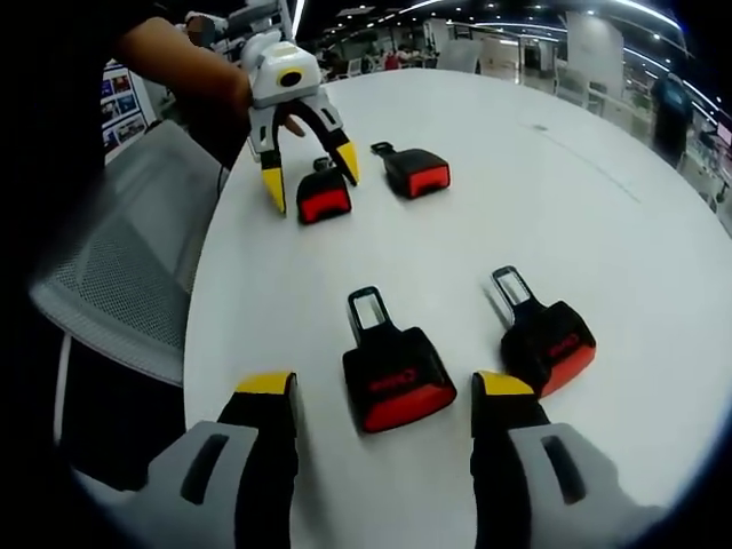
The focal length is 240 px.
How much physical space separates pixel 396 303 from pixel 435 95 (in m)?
0.68

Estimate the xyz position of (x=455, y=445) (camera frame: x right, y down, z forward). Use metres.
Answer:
(0.044, 0.092, 0.100)

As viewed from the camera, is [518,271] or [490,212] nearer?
[518,271]

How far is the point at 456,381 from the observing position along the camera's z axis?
0.404ft

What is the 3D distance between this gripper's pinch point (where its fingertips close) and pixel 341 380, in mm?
25

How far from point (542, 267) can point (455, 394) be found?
0.409 feet

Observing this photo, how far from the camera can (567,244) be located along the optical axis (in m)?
0.16

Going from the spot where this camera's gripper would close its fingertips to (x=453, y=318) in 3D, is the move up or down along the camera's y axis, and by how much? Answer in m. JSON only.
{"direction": "up", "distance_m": 0.032}

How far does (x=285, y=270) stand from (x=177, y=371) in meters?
0.14

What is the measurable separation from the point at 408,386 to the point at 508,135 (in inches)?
16.33

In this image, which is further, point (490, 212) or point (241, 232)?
point (241, 232)

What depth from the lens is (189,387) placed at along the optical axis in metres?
0.14

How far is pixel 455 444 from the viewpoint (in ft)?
0.33

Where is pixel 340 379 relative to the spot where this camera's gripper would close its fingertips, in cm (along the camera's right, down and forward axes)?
(-2.4, 0.3, 1.1)

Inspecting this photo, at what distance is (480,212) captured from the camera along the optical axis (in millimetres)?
206

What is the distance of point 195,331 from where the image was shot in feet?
0.58

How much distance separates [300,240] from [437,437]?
197 millimetres

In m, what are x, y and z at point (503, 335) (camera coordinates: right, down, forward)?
(0.078, 0.037, 0.126)

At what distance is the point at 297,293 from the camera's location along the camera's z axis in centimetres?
18.4

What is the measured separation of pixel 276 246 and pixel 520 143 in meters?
0.38

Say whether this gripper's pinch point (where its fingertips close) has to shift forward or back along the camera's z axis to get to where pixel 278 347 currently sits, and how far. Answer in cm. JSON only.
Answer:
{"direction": "forward", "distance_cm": 3.1}

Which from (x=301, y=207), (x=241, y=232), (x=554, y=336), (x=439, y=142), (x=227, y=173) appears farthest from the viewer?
(x=227, y=173)

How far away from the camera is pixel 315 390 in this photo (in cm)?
13.4

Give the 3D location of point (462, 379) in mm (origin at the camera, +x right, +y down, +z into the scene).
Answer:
(51, 61, 123)

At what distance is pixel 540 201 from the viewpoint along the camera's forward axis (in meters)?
0.20

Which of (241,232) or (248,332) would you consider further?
(241,232)

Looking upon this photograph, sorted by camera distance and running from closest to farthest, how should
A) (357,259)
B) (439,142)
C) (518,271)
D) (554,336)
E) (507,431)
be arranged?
(507,431), (554,336), (518,271), (357,259), (439,142)
